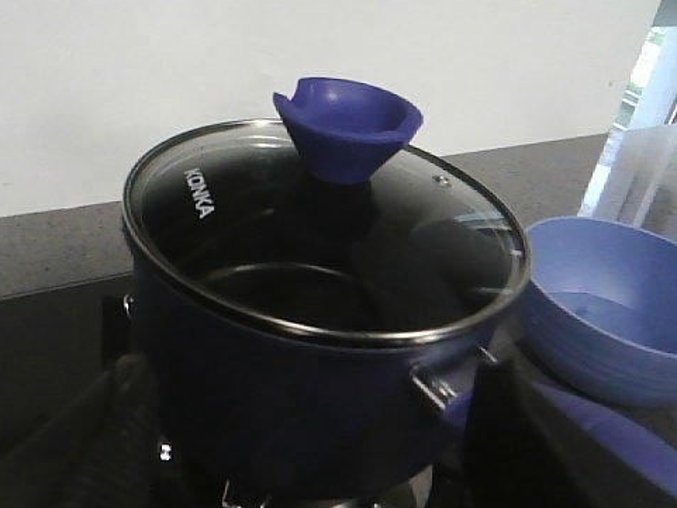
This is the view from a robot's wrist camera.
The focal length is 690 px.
Work out how far the pot at (290,377) is from the camera's viewpoint.
233 mm
How much more distant from the viewpoint is the point at (676,109) than the point at (567,438)?
1643 mm
Who is nearer to the camera, the point at (446,58) or the point at (531,337)?
the point at (531,337)
Can you estimate how far the point at (676,109) is from the pot at (290,377)?
1770 mm
Which has the larger depth value, the point at (51,436) or the point at (23,145)?
the point at (23,145)
I want to know how far the point at (539,252) is from the camera.
485 mm
